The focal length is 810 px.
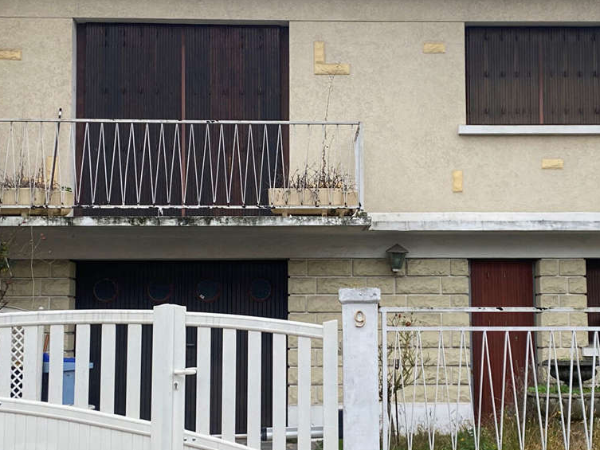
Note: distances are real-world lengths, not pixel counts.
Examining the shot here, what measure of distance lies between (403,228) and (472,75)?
7.79 feet

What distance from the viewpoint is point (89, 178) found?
10812mm

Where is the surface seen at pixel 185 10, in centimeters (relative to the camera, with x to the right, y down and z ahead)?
(-150, -281, 1085)

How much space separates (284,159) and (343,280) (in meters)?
1.76

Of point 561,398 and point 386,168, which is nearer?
point 561,398

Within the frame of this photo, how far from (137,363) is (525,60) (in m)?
7.28

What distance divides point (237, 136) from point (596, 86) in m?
4.85

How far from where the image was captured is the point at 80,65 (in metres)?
10.9

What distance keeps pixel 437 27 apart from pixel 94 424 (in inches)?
283

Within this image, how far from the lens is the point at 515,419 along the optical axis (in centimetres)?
637

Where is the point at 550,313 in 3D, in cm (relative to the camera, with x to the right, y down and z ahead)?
(326, 115, 1040)

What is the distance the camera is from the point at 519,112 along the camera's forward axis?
10.7 metres

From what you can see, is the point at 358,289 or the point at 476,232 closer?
the point at 358,289

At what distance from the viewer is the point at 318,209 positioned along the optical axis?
32.1 ft

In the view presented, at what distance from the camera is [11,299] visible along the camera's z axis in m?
10.4

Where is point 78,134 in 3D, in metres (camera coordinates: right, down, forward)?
(-2.88, -1.18, 10.84)

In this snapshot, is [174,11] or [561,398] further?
[174,11]

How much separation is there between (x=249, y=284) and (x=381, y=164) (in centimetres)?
235

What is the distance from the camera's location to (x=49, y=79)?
10.7 meters

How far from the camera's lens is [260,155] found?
10837mm

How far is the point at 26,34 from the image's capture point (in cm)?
1075
